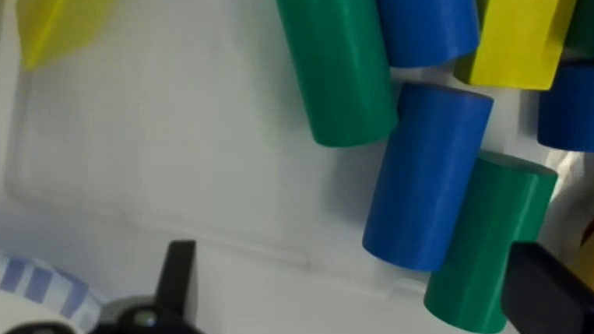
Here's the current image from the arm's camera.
Operator: Tell me how far into the scene the container at (175, 110) sits, measured from the camera.
A. 0.204 meters
B. 0.131 meters
Robot: A.
Operator: Relative to the camera, is the point at (212, 5) nearer than the point at (256, 279)?
A. No
B. Yes
Robot: B.
Operator: Quick one: the point at (120, 107) or the point at (253, 308), which is farther out from the camera?
A. the point at (120, 107)
B. the point at (253, 308)
Robot: B.
Operator: What's the camera depth reading for the point at (275, 98)?
A. 0.432 meters
B. 0.207 meters
Robot: B.
Operator: Distance of the point at (238, 144) from camera < 0.3 meters?
A. No
B. Yes
Robot: B.
